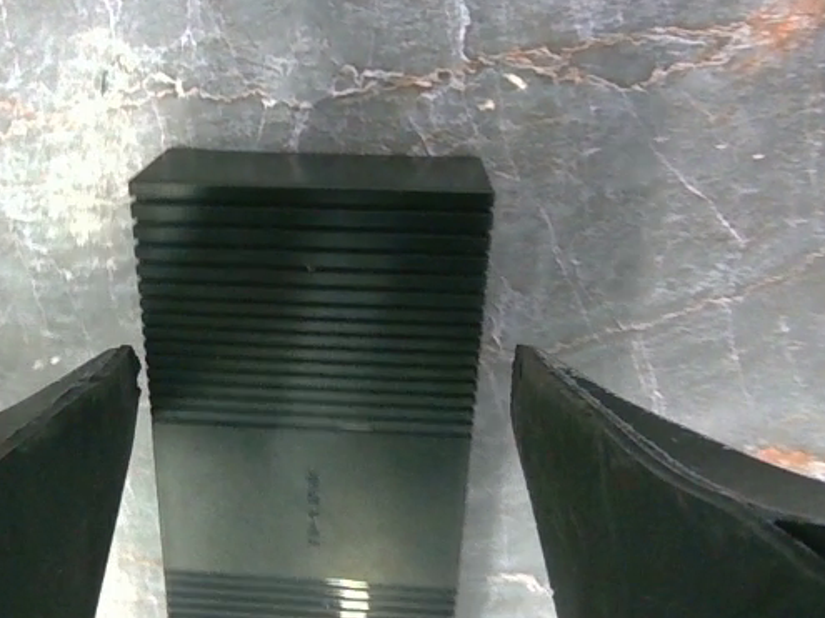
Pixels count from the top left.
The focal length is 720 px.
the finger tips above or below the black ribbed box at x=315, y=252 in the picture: below
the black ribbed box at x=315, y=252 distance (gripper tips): 28 mm
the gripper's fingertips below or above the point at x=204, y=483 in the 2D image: above
